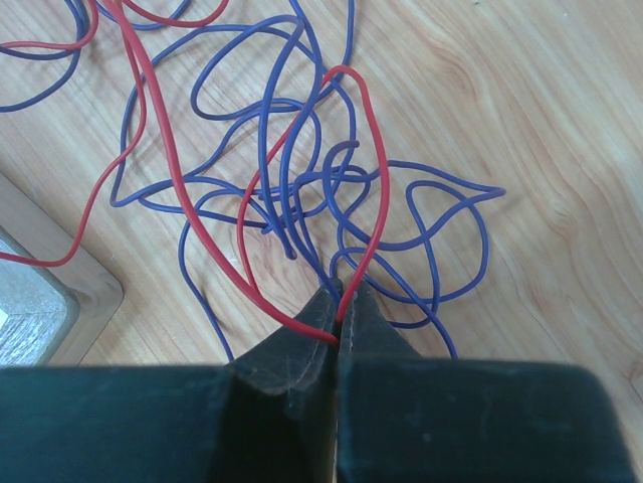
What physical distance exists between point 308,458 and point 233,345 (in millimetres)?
109

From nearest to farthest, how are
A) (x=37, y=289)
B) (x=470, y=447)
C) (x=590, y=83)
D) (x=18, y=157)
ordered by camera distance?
(x=470, y=447) < (x=590, y=83) < (x=37, y=289) < (x=18, y=157)

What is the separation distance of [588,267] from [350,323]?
0.09m

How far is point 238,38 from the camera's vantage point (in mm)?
149

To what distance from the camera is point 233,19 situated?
15.1cm

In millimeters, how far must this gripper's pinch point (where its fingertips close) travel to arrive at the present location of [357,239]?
19

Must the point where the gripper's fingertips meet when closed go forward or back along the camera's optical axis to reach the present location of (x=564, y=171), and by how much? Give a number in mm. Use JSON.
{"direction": "back", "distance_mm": 19}

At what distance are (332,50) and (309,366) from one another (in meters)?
0.11

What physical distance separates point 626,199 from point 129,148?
173mm

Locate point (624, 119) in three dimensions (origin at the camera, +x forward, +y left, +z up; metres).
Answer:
(0.124, -0.093, 0.038)

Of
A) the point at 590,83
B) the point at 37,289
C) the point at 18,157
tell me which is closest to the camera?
the point at 590,83

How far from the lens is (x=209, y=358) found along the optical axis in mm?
174

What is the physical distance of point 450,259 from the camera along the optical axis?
144 millimetres

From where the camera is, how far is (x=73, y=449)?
0.03 meters

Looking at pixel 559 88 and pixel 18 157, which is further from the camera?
pixel 18 157

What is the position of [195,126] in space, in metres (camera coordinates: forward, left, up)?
(0.160, 0.045, 0.042)

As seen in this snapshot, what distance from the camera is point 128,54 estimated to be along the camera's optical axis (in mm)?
162

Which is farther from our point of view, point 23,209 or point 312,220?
point 23,209

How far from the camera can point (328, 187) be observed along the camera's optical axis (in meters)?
0.15

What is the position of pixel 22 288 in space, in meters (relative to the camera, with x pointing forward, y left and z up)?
(0.160, 0.105, -0.016)

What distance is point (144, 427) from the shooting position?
0.104ft

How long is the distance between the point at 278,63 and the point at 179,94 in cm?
4.0

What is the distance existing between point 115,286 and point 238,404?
0.15 meters

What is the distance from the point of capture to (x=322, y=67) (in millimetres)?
144

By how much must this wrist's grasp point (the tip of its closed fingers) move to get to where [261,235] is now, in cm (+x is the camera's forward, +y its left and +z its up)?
(1.1, 2.8, 1.9)

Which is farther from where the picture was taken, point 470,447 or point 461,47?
point 461,47

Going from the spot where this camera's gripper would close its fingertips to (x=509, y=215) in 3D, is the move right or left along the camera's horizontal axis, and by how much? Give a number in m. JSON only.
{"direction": "right", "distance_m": 0.055}
